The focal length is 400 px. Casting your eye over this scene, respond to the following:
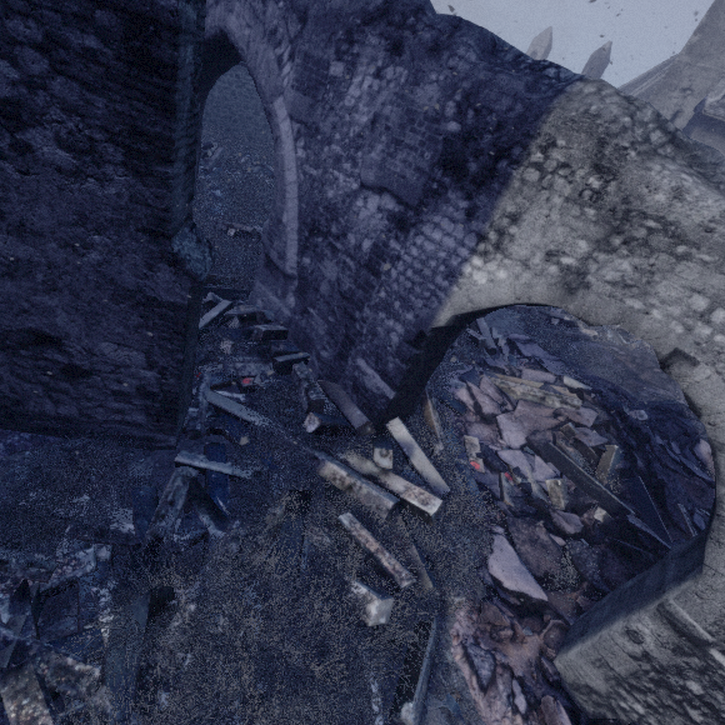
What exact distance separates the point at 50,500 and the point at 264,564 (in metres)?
1.86

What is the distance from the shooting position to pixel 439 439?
560 centimetres

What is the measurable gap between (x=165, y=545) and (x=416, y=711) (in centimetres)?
235

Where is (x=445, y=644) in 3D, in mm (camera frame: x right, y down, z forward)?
(775, 2641, 3825)

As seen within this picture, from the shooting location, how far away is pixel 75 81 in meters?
2.31

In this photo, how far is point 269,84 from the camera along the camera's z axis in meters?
5.39

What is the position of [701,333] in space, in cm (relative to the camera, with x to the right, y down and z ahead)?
(226, -20, 273)

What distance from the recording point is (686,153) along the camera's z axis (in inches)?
116

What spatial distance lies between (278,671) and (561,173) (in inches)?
173

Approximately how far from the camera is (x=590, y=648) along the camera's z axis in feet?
11.8

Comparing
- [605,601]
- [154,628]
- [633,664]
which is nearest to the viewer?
[154,628]

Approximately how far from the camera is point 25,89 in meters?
2.30

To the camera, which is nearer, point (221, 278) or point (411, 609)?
point (411, 609)

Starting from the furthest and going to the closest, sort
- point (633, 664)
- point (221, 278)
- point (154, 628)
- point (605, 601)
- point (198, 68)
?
point (221, 278), point (605, 601), point (633, 664), point (154, 628), point (198, 68)

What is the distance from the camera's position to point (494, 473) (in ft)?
19.3

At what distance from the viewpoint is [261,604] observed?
10.5 ft

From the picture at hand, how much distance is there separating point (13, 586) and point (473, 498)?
4364mm

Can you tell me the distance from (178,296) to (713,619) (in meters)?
4.62

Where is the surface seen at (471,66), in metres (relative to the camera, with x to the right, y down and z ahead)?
(0.96, -2.61, 3.52)

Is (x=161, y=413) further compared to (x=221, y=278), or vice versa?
(x=221, y=278)

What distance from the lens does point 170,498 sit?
3.71 m

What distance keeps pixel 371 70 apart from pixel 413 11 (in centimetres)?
63

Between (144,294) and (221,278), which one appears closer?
(144,294)
